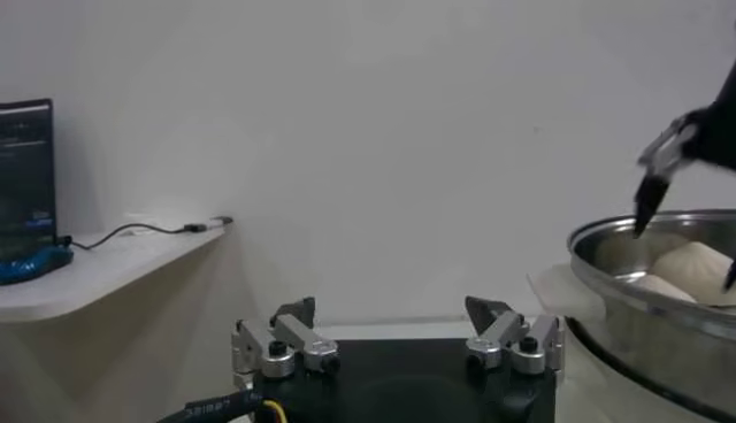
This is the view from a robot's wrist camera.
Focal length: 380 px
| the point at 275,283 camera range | 710 mm |
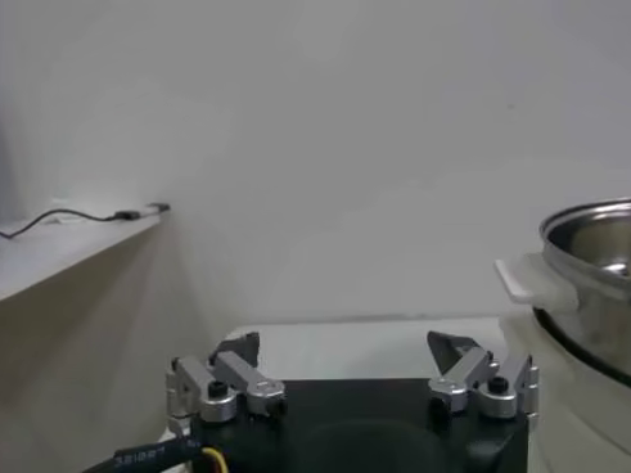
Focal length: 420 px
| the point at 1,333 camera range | 816 mm |
